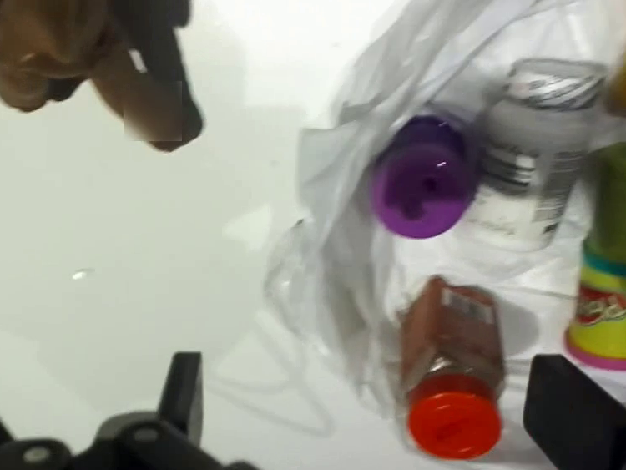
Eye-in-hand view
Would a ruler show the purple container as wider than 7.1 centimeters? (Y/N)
N
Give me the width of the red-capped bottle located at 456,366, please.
Roughly 5.3 centimeters.
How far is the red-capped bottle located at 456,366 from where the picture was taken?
Maybe 30.3 centimeters.
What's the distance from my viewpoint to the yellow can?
The yellow can sits about 31.4 centimeters away.
